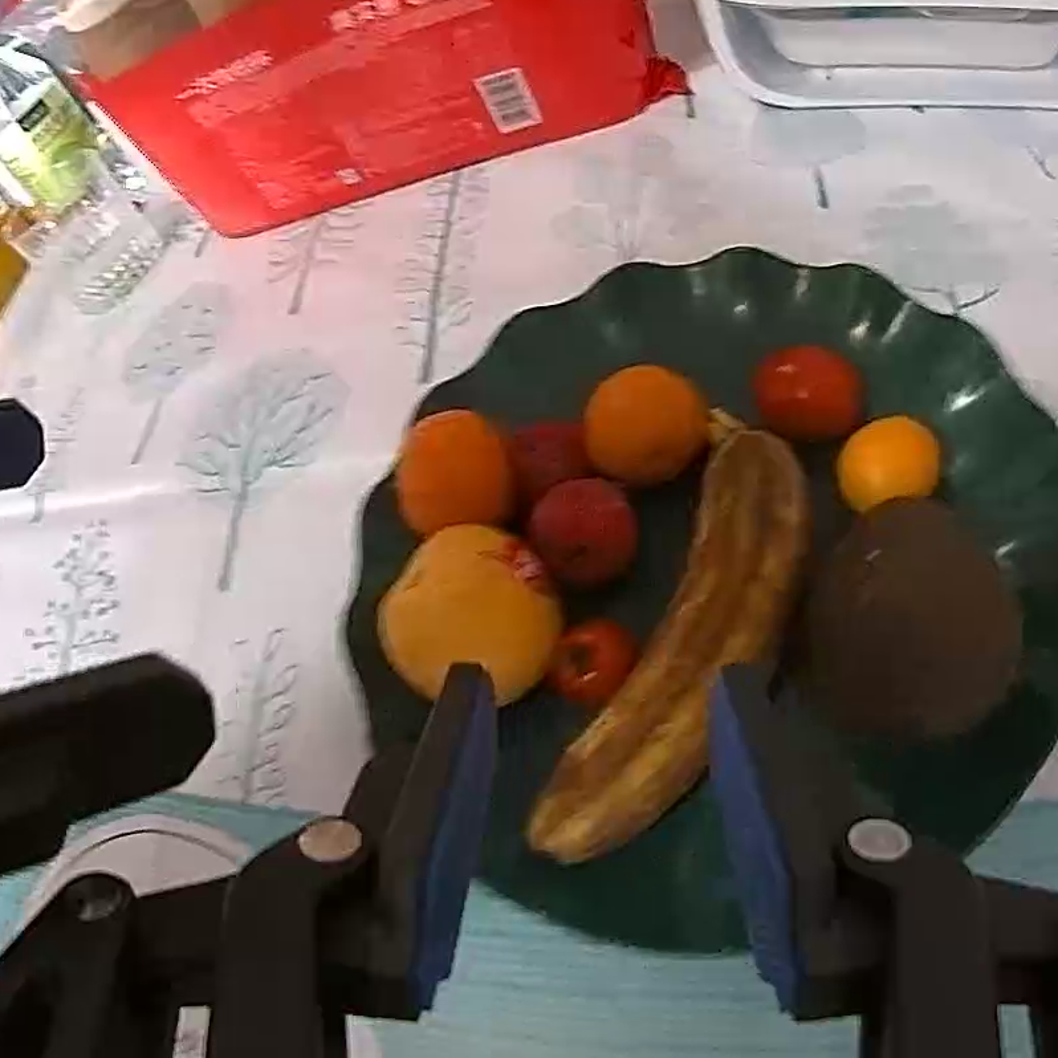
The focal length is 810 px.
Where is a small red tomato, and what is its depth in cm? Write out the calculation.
Position in the image: (806, 391)
Edges: (753, 393), (863, 393)
Span in pixels = 863 − 753 = 110 px
Physical span ≈ 3.7 cm
Distance = focal length × physical span / span in pixels = 810 × 3.7 / 110 = 27.2 cm
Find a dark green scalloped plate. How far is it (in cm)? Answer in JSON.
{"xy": [711, 320], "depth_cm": 29.8}
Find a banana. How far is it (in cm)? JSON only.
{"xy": [622, 774], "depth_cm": 20.4}
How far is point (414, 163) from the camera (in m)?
0.410
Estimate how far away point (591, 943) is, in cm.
21.5
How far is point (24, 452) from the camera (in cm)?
13.7
